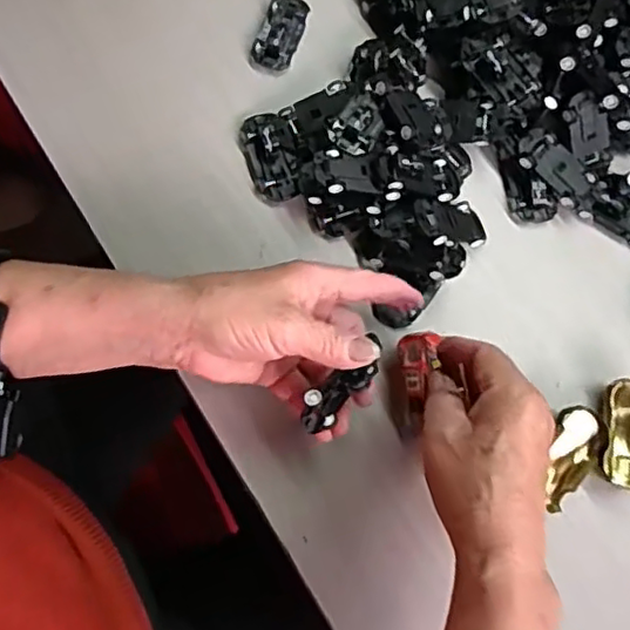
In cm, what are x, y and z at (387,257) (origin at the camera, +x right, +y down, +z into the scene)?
(4.6, -3.9, 45.0)

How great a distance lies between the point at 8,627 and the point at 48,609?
0.039 meters

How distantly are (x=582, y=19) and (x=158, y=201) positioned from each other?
319 millimetres

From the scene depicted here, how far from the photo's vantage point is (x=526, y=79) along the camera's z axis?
18.37 inches

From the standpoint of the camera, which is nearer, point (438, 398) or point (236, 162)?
point (438, 398)

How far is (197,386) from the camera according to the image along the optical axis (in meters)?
0.427

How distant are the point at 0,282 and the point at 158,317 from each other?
0.089m

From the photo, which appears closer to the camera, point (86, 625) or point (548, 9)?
point (86, 625)

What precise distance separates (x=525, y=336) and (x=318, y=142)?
0.186 metres

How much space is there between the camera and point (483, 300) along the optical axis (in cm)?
46.7

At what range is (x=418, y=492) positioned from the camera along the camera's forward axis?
1.410 ft

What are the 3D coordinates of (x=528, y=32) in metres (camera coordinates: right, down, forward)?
(0.149, -0.200, 0.474)

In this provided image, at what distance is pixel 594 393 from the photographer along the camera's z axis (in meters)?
0.464

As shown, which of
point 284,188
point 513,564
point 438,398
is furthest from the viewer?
point 284,188

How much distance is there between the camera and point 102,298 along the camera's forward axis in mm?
354

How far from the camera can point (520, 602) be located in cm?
32.8

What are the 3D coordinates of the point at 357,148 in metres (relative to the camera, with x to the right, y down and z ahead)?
(0.027, -0.110, 0.440)

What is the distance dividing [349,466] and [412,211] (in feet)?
0.532

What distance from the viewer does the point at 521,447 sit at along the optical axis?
352mm

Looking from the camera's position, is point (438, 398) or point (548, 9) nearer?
point (438, 398)

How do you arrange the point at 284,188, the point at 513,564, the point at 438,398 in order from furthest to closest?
the point at 284,188 → the point at 438,398 → the point at 513,564

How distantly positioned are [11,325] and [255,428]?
160 millimetres

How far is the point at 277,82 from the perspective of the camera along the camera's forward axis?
1.567 ft
